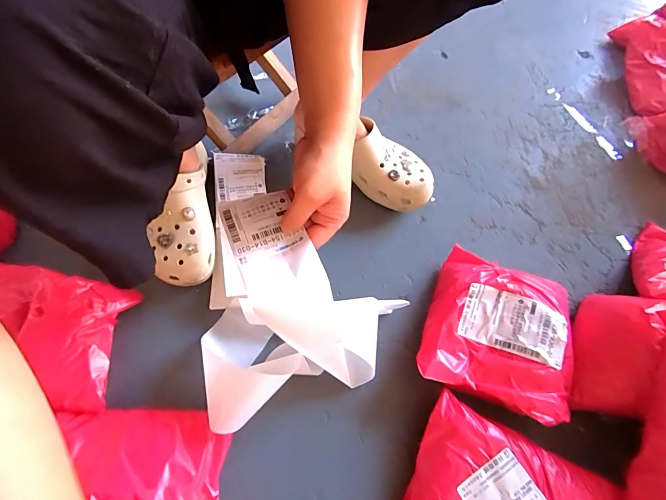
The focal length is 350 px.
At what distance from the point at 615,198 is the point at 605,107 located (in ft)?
0.827

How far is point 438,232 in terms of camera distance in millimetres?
587

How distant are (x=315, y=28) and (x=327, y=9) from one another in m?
0.019

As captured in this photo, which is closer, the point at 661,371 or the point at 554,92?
the point at 661,371

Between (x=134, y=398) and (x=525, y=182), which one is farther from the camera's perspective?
(x=525, y=182)

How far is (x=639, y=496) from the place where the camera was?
0.373m

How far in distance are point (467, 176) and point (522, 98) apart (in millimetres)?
274

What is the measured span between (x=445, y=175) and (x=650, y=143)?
407 mm

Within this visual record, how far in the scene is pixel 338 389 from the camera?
457 millimetres

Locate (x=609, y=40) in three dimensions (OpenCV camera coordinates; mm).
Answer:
(682, -517, 867)

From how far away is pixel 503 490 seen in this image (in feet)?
1.230

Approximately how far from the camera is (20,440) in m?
0.222

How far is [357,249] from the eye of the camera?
1.863ft

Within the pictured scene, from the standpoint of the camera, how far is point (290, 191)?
38.9 centimetres

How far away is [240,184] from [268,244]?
25.3 cm

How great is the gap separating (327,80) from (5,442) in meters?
0.351

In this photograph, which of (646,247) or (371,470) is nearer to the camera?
(371,470)

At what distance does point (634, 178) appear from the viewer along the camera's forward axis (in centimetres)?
67.9

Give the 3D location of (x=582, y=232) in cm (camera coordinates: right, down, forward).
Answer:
(42.9, -2.9, 60.3)

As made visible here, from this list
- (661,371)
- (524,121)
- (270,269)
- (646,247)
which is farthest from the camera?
(524,121)

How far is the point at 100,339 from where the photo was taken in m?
0.441

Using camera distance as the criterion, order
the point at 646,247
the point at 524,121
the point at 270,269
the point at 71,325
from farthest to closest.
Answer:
the point at 524,121 > the point at 646,247 > the point at 71,325 > the point at 270,269

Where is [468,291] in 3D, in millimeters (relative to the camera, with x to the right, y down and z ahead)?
(182, 56, 472)
